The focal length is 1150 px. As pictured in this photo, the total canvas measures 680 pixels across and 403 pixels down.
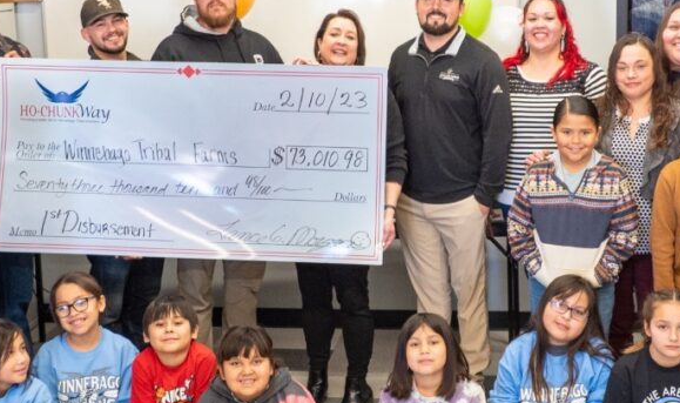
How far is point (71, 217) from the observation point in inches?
149

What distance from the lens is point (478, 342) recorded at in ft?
13.3

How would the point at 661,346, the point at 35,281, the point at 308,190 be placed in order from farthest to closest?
the point at 35,281 → the point at 308,190 → the point at 661,346

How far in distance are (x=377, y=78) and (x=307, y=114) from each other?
26 cm

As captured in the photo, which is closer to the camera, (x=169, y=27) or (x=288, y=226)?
(x=288, y=226)

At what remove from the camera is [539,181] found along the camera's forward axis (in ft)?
11.8

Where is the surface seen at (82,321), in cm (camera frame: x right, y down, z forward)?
(-74, 35, 334)

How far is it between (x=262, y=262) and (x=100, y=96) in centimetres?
78

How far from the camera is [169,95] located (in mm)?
3785

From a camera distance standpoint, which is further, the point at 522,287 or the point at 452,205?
the point at 522,287

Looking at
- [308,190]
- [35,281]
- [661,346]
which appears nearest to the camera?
[661,346]

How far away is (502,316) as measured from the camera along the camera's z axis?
514 cm

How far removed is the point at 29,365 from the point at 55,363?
0.09 meters

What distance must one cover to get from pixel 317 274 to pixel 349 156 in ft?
1.69

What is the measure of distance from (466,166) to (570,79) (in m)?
0.45

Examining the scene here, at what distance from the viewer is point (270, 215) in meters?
3.76

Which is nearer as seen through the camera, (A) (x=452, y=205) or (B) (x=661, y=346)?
(B) (x=661, y=346)

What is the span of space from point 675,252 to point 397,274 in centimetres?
194

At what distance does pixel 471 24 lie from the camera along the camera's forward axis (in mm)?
4298

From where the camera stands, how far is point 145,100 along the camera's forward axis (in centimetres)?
379

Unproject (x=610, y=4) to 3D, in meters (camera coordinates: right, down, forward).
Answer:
(1.12, -0.82, 4.72)

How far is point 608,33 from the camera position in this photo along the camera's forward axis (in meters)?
4.77

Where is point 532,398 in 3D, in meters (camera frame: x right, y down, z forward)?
(0.55, 0.56, 3.24)
